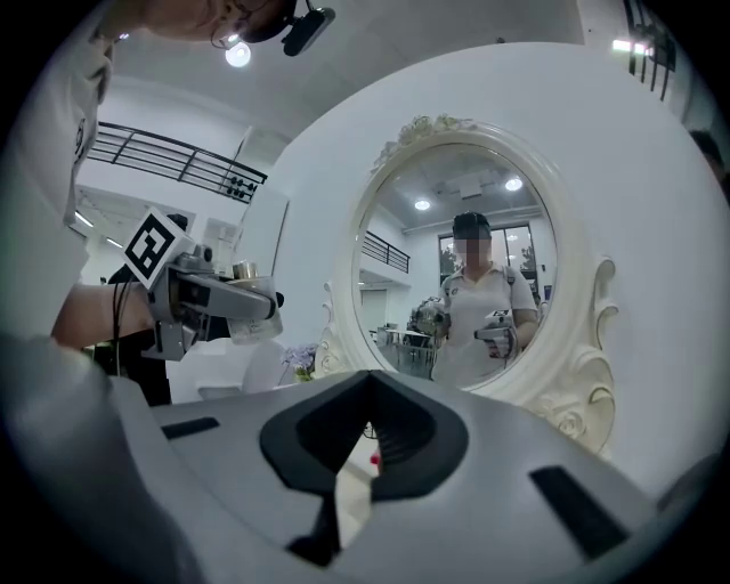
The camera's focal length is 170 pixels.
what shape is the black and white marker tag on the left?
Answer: square, tilted like a diamond
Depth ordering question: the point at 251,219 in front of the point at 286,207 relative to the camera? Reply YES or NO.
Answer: YES
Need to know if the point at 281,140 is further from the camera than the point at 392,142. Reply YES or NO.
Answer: YES
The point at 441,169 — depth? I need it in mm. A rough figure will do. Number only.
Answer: 355
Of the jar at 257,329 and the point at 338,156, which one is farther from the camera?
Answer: point at 338,156
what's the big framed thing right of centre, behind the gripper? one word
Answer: Mirror
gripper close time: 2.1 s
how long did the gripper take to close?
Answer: The gripper took 2.1 s to close.
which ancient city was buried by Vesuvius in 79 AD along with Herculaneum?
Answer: Pompeii
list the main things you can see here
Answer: mirror, person, grippers, flowers, balcony railing, ceiling lights
